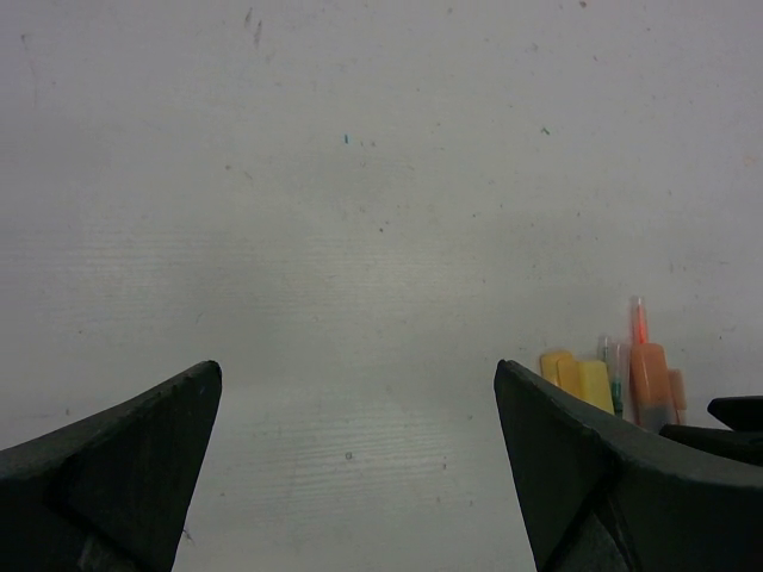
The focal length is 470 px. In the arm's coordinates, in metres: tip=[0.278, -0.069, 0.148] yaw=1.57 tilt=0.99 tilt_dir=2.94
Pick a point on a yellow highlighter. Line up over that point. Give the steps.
Yellow highlighter: at (550, 358)
Spot straight below the gripper: (303, 354)
Error right in the image ~ 0.172 m
Error up in the image ~ -0.003 m
Image right, in the arm's axes = (cos(yaw), sin(yaw)) = (cos(1.57), sin(1.57)) = (0.001, 1.000)
Image up, in the arm's axes = (-sin(yaw), cos(yaw)) = (-1.000, 0.001)
Move = error right * image right + error up * image up = 0.172 * (0.001, 1.000) + (-0.003) * (-1.000, 0.001) = (0.003, 0.172) m
Goal = tip + move = (0.278, -0.069) + (0.003, 0.172) = (0.281, 0.103) m
Length of the move = sqrt(0.003**2 + 0.172**2) = 0.172 m
Lined up before moving (within 0.02 m)? 0.172 >= 0.02, so no
